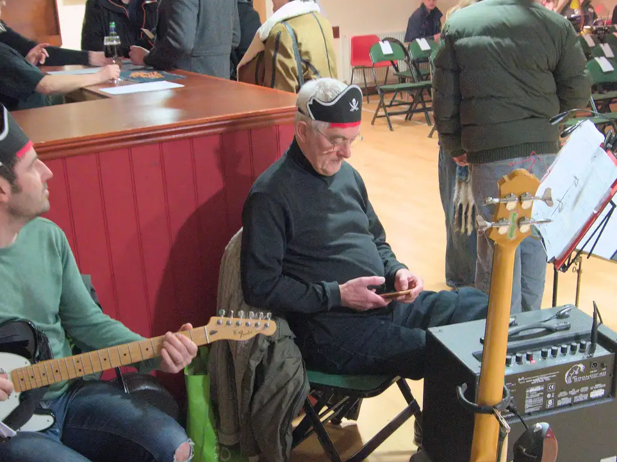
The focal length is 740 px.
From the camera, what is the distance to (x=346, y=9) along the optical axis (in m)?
9.77

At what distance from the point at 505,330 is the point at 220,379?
1239mm

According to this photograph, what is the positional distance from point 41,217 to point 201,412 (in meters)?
0.78

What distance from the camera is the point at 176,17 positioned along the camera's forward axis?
10.9 ft

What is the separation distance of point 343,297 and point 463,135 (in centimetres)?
112

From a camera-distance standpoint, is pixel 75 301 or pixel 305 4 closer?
pixel 75 301

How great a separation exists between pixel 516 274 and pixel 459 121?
0.66m

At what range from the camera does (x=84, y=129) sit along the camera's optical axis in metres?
2.27

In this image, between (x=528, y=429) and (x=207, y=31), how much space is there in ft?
8.82

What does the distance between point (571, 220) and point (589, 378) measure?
0.41 meters

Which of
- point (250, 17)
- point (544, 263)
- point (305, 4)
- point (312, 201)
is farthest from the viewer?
point (250, 17)

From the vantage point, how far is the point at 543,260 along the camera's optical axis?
292cm

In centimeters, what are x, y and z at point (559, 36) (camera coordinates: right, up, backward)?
(94, 72, -273)

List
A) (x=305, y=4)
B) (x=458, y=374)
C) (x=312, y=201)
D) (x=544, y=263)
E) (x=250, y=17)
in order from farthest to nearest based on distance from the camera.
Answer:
(x=250, y=17)
(x=305, y=4)
(x=544, y=263)
(x=312, y=201)
(x=458, y=374)

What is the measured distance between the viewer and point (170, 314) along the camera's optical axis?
2.51 meters

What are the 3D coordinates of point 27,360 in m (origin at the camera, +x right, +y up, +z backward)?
(-0.67, -0.31, -1.78)

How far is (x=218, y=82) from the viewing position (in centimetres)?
307

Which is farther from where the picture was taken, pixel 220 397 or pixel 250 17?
pixel 250 17

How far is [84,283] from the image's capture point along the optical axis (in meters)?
2.08

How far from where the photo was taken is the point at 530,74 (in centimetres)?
274

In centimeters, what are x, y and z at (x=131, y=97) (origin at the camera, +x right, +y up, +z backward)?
(-67, 50, -280)

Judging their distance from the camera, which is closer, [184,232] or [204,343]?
[204,343]

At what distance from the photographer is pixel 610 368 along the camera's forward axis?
180cm
